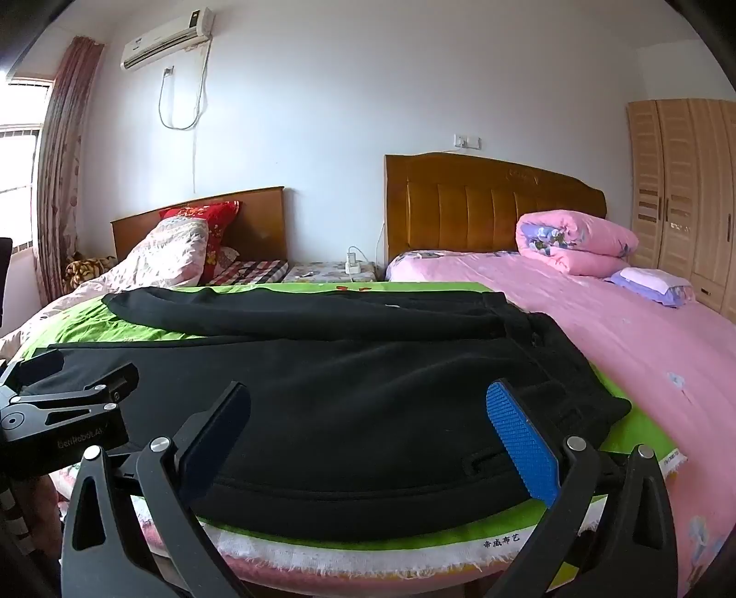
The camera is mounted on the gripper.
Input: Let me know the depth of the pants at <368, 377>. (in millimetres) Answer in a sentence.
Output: The pants at <368, 377> has a depth from the camera of 281 mm.
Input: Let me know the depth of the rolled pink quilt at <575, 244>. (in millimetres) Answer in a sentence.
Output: The rolled pink quilt at <575, 244> has a depth from the camera of 1054 mm.
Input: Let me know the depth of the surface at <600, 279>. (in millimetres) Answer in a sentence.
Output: The surface at <600, 279> has a depth from the camera of 1054 mm.
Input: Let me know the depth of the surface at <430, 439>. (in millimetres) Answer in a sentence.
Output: The surface at <430, 439> has a depth from the camera of 201 mm.
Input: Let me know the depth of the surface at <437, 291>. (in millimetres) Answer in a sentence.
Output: The surface at <437, 291> has a depth from the camera of 521 mm.
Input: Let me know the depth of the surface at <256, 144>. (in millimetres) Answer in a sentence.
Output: The surface at <256, 144> has a depth from the camera of 1452 mm.
